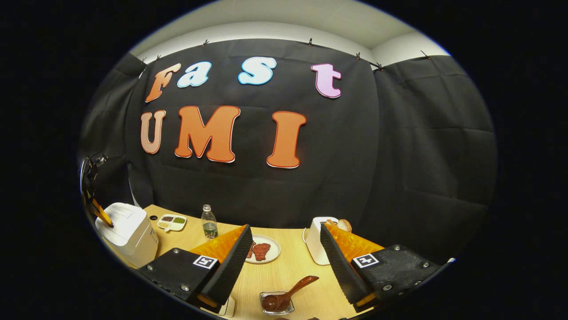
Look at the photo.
**Question:** Is the surface at <387, 210> less than 30 cm from the camera?
**Answer:** No

**Question:** I'm trying to figure out if the surface at <303, 172> or the surface at <252, 250> is closer to the camera. Which?
**Answer:** surface at <252, 250>

**Question:** Where along the depth axis is the surface at <250, 170>, counting from the camera? Answer in cm. Roughly is fine. Number only.
**Answer:** 67

**Question:** So how far away from us is the surface at <387, 162> in this picture? Answer in cm. Roughly is fine. Number only.
**Answer:** 64

